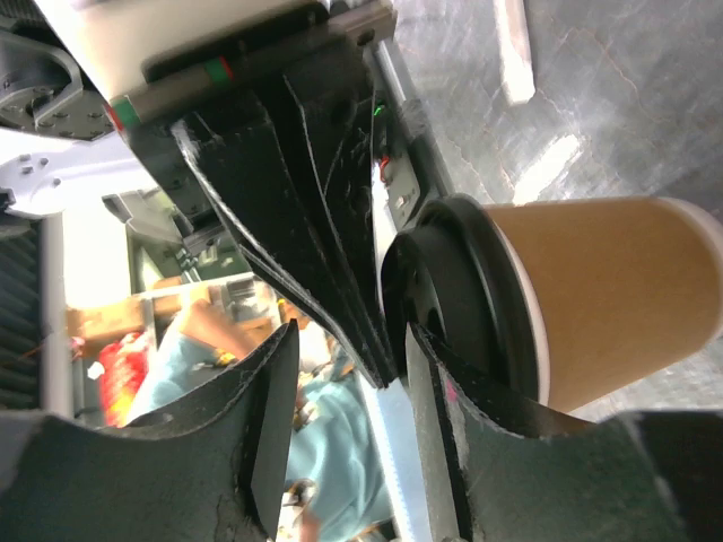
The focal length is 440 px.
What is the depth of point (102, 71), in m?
0.099
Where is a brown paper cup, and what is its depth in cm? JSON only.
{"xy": [621, 276], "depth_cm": 12.2}
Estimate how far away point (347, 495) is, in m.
1.065
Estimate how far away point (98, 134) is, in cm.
22.0
